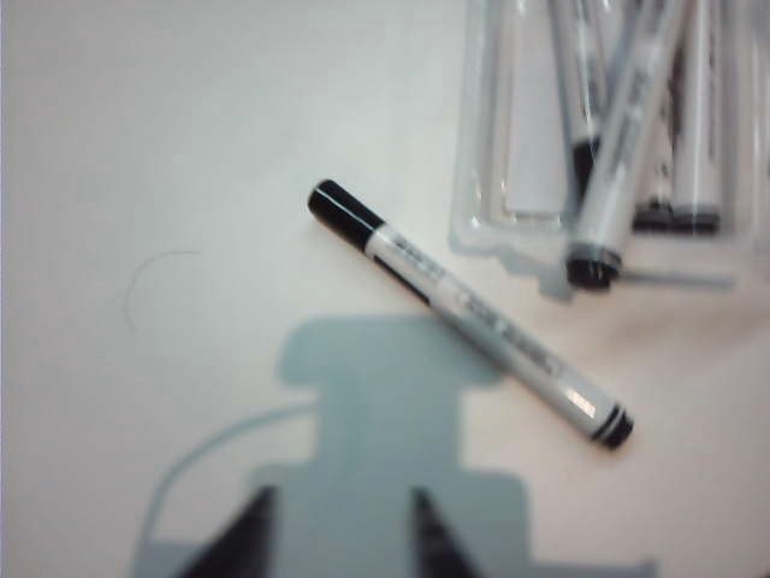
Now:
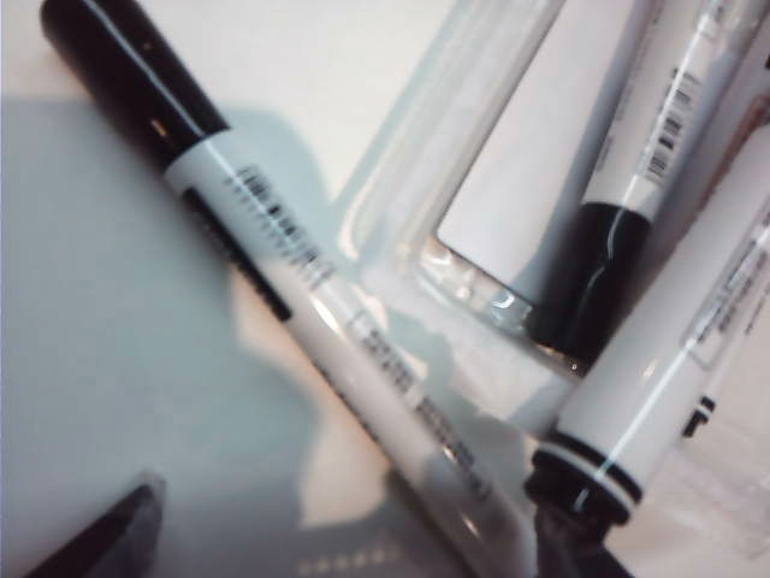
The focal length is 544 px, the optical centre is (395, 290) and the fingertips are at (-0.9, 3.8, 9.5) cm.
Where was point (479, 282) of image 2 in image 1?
[539, 224]
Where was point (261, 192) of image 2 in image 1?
[403, 245]
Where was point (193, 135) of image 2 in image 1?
[369, 230]
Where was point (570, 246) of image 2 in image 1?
[574, 174]
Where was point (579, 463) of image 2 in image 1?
[586, 256]
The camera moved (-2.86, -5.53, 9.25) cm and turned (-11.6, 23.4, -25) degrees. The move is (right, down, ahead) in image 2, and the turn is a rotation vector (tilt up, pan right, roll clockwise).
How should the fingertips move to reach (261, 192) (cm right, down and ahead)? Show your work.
In image 1: (403, 245)
Lens distortion: small
With the camera's turn undone = (403, 245) rotated by (11.6, -23.4, 25) degrees = (219, 82)
Parallax in y = 82 − 192 = -110 px
Pixels from centre = 82 − 290 = -208 px
Depth = (focal length × move down − pixels from centre × move ahead) ÷ parallax = (544 × (-5.53) − (-208) × 9.25) ÷ (-110) = (-3008.32 − (-1924)) ÷ (-110) = -1084.32 ÷ (-110) = 9.9 cm
Right of the camera = (x − centre x) × depth ÷ focal length = (261 − 395) × 9.9 ÷ 544 = -2.4 cm
Down from the camera = (y − centre y) × depth ÷ focal length = (192 − 290) × 9.9 ÷ 544 = -1.8 cm
Offset = (right, down, depth) − fingertips = (-2.4, -1.8, 9.9) − (-0.9, 3.8, 9.5) = (-1.5, -5.6, 0.4) cm
If I closed now, would that point be between the fingertips? no
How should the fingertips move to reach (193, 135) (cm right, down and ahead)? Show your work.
In image 1: (369, 230)
Lens distortion: small
With the camera's turn undone = (369, 230) rotated by (11.6, -23.4, 25) degrees = (189, 45)
Parallax in y = 45 − 135 = -90 px
Pixels from centre = 45 − 290 = -245 px
Depth = (focal length × move down − pixels from centre × move ahead) ÷ parallax = (544 × (-5.53) − (-245) × 9.25) ÷ (-90) = (-3008.32 − (-2266.25)) ÷ (-90) = -742.07 ÷ (-90) = 8.2 cm
Right of the camera = (x − centre x) × depth ÷ focal length = (193 − 395) × 8.2 ÷ 544 = -3.0 cm
Down from the camera = (y − centre y) × depth ÷ focal length = (135 − 290) × 8.2 ÷ 544 = -2.3 cm
Offset = (right, down, depth) − fingertips = (-3.0, -2.3, 8.2) − (-0.9, 3.8, 9.5) = (-2.1, -6.1, -1.3) cm
If I closed now, would that point be between the fingertips? no
